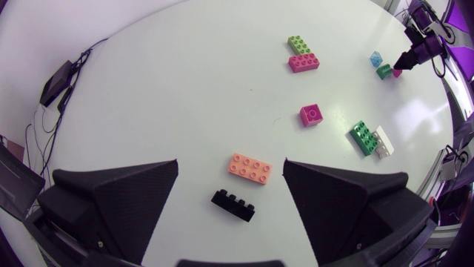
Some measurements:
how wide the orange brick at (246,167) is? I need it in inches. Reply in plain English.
Width-wise, the orange brick at (246,167) comes in at 1.2in.
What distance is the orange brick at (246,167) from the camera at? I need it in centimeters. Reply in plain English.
Measured from the camera, the orange brick at (246,167) is 24.8cm away.
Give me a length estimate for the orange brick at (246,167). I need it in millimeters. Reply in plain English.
In real life, the orange brick at (246,167) is about 62mm long.
